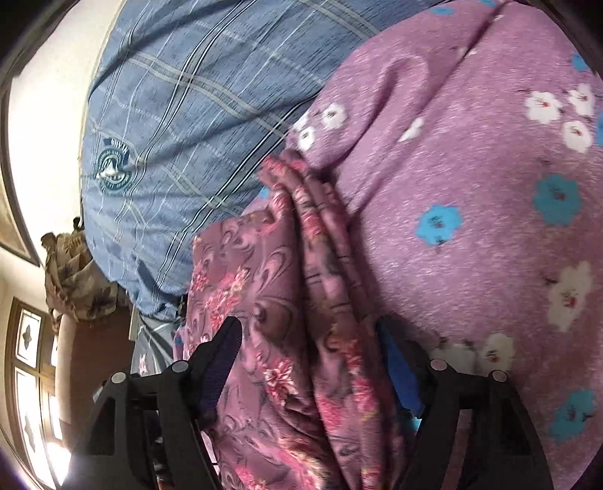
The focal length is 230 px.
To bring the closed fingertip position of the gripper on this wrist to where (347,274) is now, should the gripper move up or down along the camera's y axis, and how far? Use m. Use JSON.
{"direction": "up", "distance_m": 0.028}

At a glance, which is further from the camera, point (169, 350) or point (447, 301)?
point (169, 350)

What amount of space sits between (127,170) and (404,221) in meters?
0.42

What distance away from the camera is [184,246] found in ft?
1.31

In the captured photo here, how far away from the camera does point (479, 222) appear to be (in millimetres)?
83

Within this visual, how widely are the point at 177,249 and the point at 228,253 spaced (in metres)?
0.26

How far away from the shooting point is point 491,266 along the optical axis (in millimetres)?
75

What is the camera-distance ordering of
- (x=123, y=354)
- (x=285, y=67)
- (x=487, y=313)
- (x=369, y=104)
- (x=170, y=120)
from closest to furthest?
(x=487, y=313) < (x=369, y=104) < (x=285, y=67) < (x=170, y=120) < (x=123, y=354)

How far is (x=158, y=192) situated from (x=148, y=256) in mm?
203

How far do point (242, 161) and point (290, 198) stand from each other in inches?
6.04

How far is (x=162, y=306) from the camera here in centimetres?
58.7

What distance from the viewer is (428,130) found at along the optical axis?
109mm

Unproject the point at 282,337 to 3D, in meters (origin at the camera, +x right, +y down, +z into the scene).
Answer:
(-0.012, 0.041, 0.115)

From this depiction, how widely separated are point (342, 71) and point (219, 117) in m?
0.16

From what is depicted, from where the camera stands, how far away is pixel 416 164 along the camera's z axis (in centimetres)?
11.5

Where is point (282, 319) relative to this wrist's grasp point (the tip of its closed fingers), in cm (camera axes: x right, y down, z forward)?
(-1.4, -0.4, -1.0)

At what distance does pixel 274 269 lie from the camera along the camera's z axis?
0.14m

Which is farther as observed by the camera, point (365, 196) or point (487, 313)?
point (365, 196)

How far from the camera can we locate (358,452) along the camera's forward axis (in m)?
0.07

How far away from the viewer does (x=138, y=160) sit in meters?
0.28

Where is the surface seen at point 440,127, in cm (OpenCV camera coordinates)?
(7.9, -7.7, 10.3)

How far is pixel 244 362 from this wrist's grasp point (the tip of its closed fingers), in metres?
0.05

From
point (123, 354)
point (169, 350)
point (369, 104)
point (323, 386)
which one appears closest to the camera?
point (323, 386)

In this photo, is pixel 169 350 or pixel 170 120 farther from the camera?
pixel 169 350

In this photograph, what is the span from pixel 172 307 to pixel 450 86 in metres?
0.72

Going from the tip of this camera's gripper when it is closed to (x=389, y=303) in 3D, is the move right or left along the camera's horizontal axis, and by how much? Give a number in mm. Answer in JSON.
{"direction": "right", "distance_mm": 43}

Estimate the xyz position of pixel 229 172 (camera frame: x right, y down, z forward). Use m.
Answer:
(-0.103, -0.115, 0.286)
